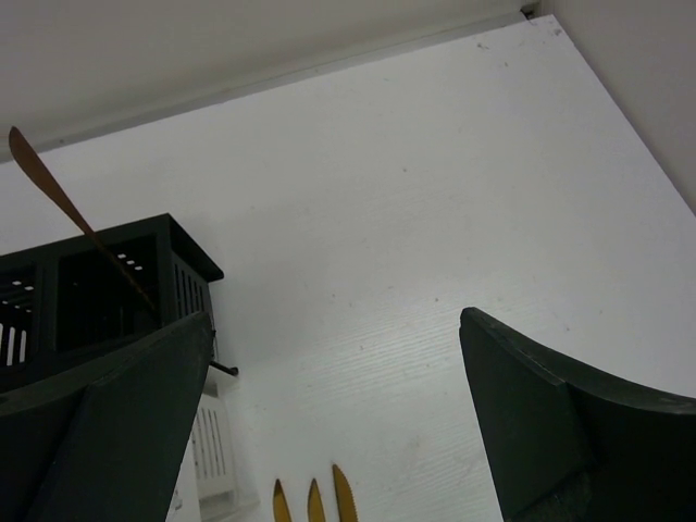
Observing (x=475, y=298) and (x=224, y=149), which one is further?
(x=224, y=149)

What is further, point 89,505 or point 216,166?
point 216,166

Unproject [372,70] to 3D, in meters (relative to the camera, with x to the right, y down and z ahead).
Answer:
(0.028, -0.246, 0.542)

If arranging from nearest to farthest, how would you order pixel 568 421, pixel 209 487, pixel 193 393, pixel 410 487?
pixel 568 421
pixel 193 393
pixel 209 487
pixel 410 487

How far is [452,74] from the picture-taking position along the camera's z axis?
0.53m

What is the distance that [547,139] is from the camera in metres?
0.49

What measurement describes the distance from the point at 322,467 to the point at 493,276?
0.787 ft

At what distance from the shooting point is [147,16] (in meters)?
0.45

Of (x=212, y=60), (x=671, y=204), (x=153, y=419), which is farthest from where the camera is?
(x=212, y=60)

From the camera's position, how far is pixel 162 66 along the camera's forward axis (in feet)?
1.69

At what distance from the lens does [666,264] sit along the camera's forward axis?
0.42 meters

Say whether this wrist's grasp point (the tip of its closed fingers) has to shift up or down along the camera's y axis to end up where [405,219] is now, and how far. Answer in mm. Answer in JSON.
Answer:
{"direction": "up", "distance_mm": 67}

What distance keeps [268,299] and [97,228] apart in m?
0.22

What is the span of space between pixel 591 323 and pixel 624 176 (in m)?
0.18

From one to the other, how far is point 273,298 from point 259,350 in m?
0.05

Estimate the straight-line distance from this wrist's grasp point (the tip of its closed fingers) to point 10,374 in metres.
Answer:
0.27

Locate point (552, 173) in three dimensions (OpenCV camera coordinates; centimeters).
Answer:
(22.2, -10.0, 46.8)

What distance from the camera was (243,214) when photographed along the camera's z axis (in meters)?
0.47

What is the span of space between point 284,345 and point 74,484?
34.1 cm

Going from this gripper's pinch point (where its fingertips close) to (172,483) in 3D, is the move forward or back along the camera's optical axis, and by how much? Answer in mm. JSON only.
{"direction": "back", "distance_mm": 34}

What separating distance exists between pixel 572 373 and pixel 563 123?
490 mm

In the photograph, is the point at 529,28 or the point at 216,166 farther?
the point at 529,28

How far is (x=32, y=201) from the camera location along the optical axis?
49.9cm

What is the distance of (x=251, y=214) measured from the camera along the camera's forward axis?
1.550 ft

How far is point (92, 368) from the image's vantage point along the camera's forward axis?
0.09 metres

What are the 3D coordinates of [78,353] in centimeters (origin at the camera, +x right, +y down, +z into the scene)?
(-18.3, 6.0, 28.7)

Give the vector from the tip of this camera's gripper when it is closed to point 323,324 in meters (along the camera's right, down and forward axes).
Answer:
(-0.021, 0.040, 0.270)
